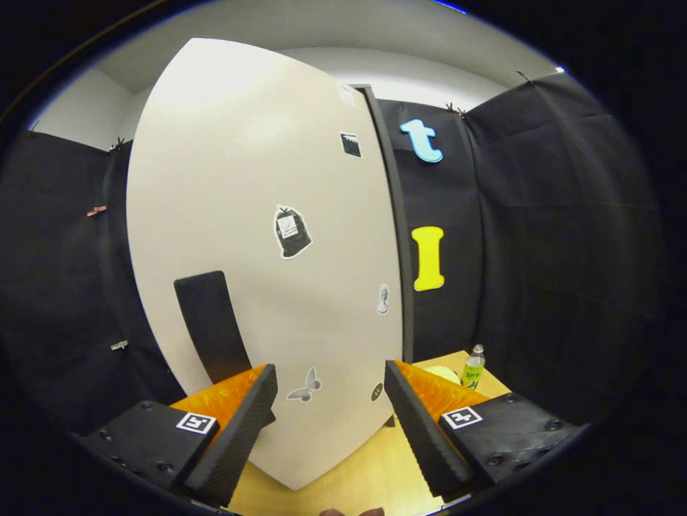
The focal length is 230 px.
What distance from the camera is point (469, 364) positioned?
1.846ft

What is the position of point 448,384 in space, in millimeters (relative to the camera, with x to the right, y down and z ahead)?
(57, 75, 98)

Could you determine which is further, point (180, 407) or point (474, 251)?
point (474, 251)

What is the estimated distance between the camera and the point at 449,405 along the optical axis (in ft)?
0.257

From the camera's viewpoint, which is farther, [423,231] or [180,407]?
[423,231]

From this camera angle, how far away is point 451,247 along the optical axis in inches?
39.18

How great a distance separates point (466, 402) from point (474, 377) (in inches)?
26.48

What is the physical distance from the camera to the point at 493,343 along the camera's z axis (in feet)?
3.098

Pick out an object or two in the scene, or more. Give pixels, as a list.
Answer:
- sticker-dotted cabinet door (251, 214)
- counter (366, 473)

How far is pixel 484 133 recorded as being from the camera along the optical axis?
2.758 feet

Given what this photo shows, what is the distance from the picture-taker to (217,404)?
0.080 metres

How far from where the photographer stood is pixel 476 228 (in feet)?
3.290

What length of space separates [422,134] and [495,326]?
1114 millimetres

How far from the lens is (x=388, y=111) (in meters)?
0.901

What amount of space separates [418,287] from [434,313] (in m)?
0.178

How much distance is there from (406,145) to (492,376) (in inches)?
43.73

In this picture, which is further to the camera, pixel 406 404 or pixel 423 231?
pixel 423 231

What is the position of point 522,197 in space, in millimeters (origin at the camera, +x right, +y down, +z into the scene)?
(759, -300, 749)
